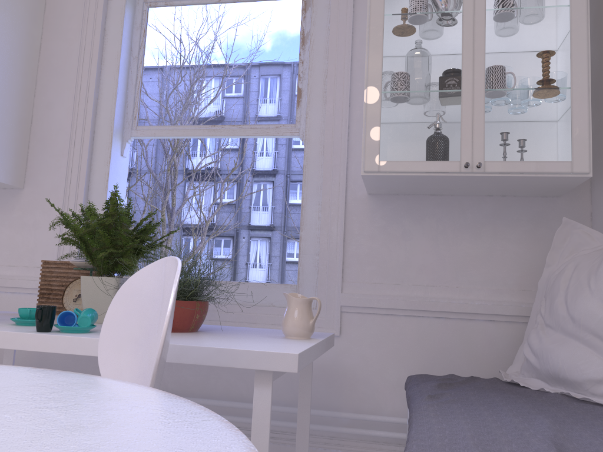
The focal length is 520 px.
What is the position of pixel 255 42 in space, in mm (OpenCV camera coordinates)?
(-245, -970, 2762)

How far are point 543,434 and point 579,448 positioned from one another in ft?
0.25

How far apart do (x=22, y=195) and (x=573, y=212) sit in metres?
2.67

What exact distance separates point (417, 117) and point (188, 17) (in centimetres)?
155

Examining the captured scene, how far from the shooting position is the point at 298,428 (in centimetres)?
200

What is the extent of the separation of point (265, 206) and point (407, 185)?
3.91 meters

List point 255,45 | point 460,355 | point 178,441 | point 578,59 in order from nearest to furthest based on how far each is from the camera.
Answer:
1. point 178,441
2. point 578,59
3. point 460,355
4. point 255,45

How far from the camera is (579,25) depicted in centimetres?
193

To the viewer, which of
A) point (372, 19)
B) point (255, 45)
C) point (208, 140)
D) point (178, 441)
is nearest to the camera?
point (178, 441)

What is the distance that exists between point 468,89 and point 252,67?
1.22m

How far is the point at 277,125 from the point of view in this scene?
267 centimetres

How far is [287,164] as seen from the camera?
5.99 m

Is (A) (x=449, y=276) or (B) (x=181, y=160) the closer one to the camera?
(A) (x=449, y=276)

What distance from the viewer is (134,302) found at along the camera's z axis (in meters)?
1.25

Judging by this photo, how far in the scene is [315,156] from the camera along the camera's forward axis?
250 cm

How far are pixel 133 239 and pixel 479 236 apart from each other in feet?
4.76

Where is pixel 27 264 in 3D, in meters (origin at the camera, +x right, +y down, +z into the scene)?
(-1.41, 0.20, 2.68)

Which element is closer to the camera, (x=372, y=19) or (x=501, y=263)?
(x=372, y=19)

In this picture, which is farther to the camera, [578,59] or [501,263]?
[501,263]

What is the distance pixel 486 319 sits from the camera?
7.28 feet

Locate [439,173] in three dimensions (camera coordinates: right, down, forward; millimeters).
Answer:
(517, -196, 1965)

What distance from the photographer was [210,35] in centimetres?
282

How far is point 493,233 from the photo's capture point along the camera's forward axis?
2.27 metres
